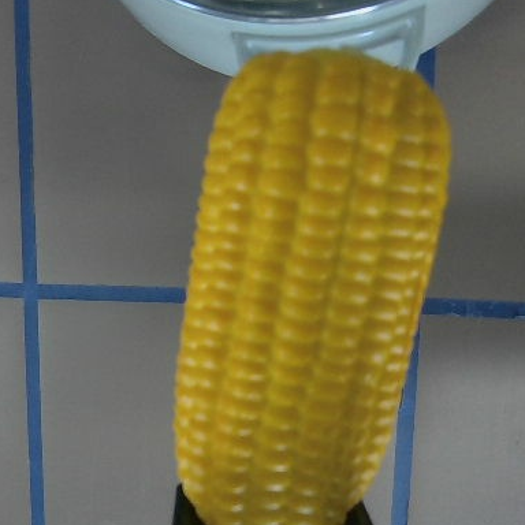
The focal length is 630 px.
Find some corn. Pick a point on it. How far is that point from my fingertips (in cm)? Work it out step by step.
Where the fingertips would meet: pixel (263, 521), depth ≈ 16.0 cm
Corn: pixel (324, 196), depth ≈ 11.7 cm
Ahead = object depth − fingertip depth = 11.7 − 16.0 = -4.3 cm
Right of the fingertips ≈ 0.8 cm
Down from the fingertips ≈ -7.6 cm
Distance = √(ahead² + right² + down²) = √((-4.3)² + 0.8² + (-7.6)²) = 8.8 cm
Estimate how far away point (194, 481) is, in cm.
13.4
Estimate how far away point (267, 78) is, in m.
0.121
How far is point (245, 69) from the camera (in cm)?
12.6
